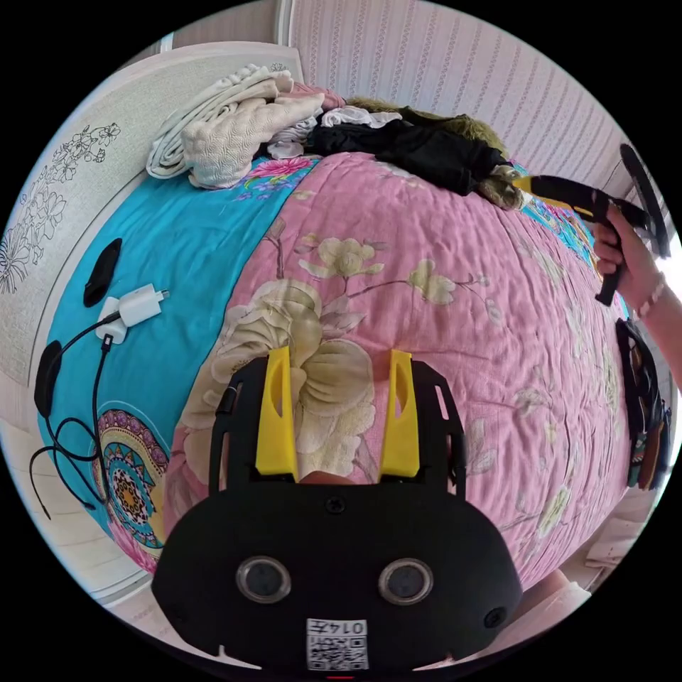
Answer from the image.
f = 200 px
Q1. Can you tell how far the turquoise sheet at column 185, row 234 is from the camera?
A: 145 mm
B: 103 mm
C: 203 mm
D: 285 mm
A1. C

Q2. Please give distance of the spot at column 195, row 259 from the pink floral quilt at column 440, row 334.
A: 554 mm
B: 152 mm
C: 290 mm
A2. C

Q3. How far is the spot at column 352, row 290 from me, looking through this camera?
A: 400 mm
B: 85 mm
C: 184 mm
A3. C

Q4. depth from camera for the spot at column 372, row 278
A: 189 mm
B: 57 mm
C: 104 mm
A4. A

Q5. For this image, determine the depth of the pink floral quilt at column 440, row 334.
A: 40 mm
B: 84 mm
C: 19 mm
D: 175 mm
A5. D

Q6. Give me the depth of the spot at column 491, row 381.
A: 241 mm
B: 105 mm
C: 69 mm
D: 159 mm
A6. D

